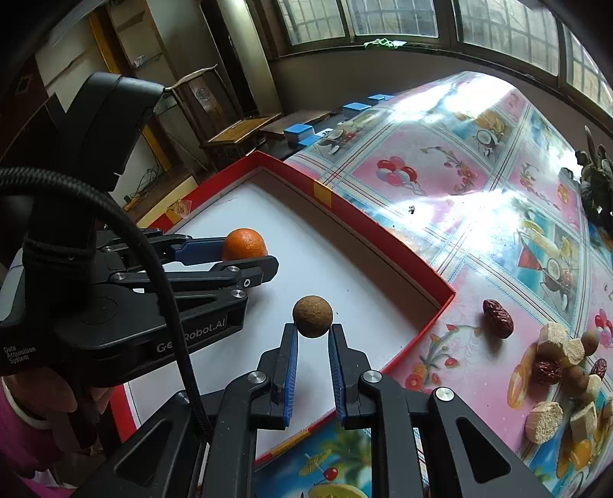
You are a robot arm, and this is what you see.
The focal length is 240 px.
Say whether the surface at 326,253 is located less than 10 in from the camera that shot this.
yes
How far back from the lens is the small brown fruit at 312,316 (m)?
The range from the camera to the small brown fruit at 312,316 is 0.118 m.
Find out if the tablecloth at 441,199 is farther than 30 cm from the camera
no
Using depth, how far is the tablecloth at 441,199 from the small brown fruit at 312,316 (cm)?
The segment joining the tablecloth at 441,199 and the small brown fruit at 312,316 has a length of 18.9 cm.
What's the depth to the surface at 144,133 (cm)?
From where the picture was taken, the surface at 144,133 is about 121.3 cm away.
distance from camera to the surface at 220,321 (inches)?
The camera is separated from the surface at 220,321 by 3.6 in.
